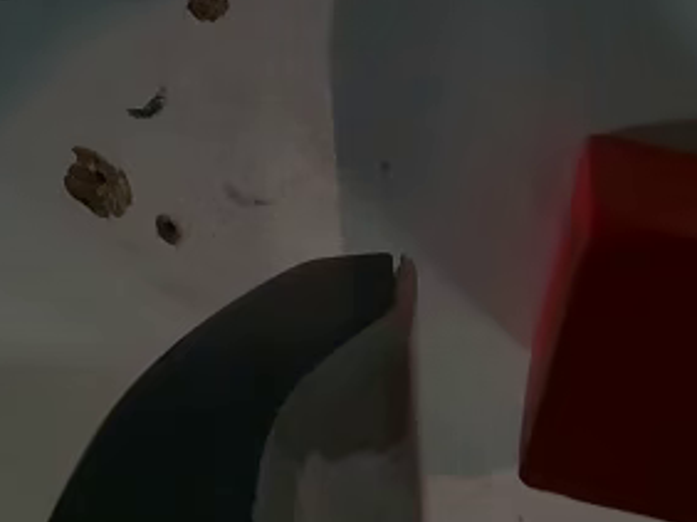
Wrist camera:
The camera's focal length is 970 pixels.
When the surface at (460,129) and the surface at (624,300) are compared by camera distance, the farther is the surface at (460,129).
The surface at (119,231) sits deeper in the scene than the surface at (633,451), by 5 centimeters.
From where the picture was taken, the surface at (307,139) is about 16 centimeters away.
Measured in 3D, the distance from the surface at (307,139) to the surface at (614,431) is 7 centimeters.
